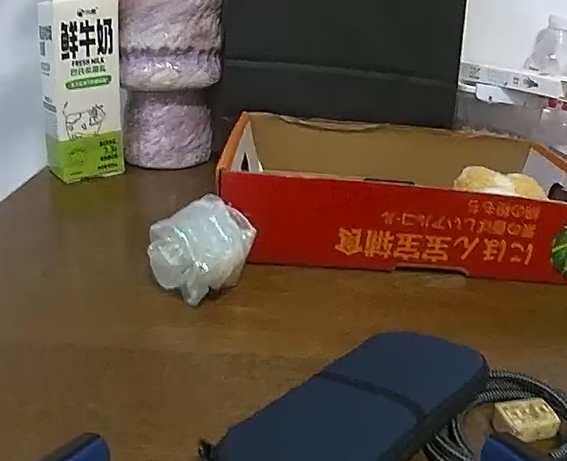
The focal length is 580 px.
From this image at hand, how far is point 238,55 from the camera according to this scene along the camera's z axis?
1.986ft

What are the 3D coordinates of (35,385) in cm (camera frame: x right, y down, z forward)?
(-13.4, 8.1, 28.5)

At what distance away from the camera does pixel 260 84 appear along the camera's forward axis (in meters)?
0.61

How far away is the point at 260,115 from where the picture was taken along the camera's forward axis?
611mm

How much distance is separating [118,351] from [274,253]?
0.484 feet

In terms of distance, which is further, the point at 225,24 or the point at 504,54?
the point at 504,54

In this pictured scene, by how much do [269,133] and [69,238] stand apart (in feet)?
0.81

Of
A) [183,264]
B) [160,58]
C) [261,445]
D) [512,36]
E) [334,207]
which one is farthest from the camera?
[512,36]

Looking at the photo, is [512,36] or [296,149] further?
[512,36]

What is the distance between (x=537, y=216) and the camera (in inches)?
16.09

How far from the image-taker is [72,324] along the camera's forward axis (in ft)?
1.12

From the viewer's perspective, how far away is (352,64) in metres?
0.60

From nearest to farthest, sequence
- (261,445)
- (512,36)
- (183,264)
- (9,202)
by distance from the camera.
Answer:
(261,445), (183,264), (9,202), (512,36)

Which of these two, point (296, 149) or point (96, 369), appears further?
point (296, 149)

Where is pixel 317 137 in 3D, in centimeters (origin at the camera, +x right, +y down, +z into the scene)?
(3.5, -10.0, 61.7)

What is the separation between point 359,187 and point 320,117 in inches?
9.37

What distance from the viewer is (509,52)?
0.69 m

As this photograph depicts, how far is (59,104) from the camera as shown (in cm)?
56.2

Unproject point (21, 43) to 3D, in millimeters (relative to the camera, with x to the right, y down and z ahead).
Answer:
(-351, -260, 702)

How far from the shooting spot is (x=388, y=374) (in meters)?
0.26

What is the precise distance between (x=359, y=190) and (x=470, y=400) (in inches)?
7.32

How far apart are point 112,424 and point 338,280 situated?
203mm

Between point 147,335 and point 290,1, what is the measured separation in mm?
401
